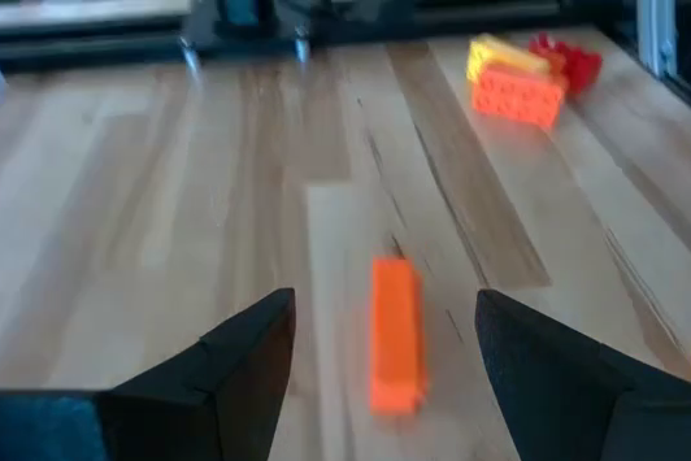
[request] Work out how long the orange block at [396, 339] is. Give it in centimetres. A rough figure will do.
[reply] 7 centimeters.
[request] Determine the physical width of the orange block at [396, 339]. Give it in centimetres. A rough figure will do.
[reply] 2 centimeters.
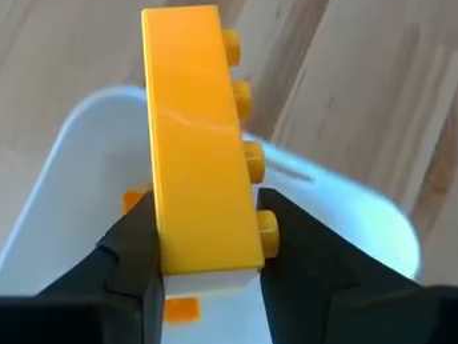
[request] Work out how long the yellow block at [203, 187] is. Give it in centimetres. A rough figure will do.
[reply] 7 centimeters.
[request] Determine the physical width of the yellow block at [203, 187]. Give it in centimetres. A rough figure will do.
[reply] 2 centimeters.
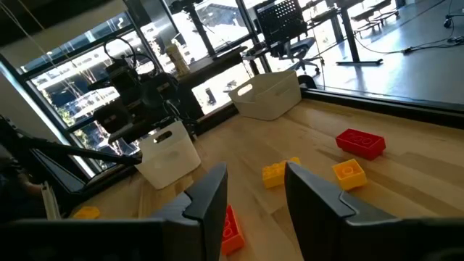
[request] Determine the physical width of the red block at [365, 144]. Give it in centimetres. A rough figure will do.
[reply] 4 centimeters.
